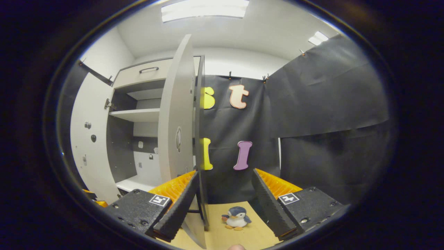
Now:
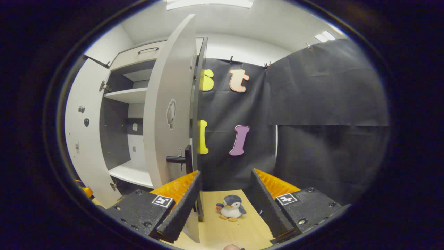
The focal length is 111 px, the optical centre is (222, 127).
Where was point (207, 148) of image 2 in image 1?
[211, 164]
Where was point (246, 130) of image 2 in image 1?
[249, 145]
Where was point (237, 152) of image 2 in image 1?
[241, 167]
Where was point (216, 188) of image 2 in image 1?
[221, 201]
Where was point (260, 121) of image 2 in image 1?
[262, 135]
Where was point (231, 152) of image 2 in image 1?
[235, 167]
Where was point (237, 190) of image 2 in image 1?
[242, 202]
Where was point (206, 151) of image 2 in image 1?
[211, 167]
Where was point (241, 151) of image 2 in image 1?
[245, 166]
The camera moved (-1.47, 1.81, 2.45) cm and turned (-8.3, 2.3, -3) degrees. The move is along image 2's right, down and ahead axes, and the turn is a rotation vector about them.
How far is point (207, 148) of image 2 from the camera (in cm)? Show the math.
In image 1: (211, 164)
Lens distortion: too large to triangulate
Estimated depth ≈ 87.8 cm
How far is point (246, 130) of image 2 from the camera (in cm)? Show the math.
In image 1: (249, 145)
Lens distortion: small
With the camera's turn undone = (249, 145) rotated by (8.3, -2.3, 3) degrees = (243, 130)
Shift in x = 243 - 246 = -3 px, too small to triangulate
Estimated depth ≈ 92.7 cm
